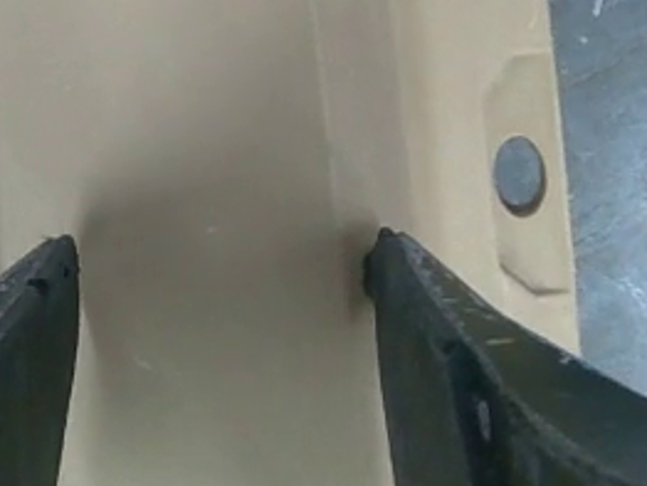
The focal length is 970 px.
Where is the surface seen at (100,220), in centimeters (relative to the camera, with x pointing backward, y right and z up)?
(-15.0, -3.5, 0.3)

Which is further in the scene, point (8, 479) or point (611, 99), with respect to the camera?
point (611, 99)

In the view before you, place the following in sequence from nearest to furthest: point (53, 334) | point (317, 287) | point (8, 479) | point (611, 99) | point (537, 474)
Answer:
point (537, 474) → point (8, 479) → point (53, 334) → point (317, 287) → point (611, 99)

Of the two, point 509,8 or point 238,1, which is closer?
point 238,1

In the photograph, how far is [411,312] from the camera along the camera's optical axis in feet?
0.396

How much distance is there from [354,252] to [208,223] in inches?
0.88

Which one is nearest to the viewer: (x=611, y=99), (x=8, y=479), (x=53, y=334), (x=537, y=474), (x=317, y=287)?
(x=537, y=474)

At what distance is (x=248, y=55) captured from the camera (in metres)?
0.143

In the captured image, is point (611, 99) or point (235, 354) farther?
point (611, 99)

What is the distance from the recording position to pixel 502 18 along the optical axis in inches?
6.57

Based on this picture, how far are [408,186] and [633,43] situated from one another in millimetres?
221

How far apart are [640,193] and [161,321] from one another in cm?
25.0

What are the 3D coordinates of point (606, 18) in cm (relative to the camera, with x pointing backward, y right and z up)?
(-34.7, 10.0, 8.0)

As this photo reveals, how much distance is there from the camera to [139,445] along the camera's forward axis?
15.4 cm

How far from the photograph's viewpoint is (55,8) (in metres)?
0.145

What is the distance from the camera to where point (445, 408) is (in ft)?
0.329

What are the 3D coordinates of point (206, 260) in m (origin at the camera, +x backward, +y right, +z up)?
(-0.148, -0.018, -0.003)

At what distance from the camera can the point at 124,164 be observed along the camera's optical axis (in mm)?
148

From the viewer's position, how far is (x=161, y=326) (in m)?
0.151

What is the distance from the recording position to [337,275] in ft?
0.481

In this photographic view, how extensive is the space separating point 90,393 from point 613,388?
89mm

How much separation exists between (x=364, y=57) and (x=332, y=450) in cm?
6.0

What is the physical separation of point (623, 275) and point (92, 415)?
0.253 meters
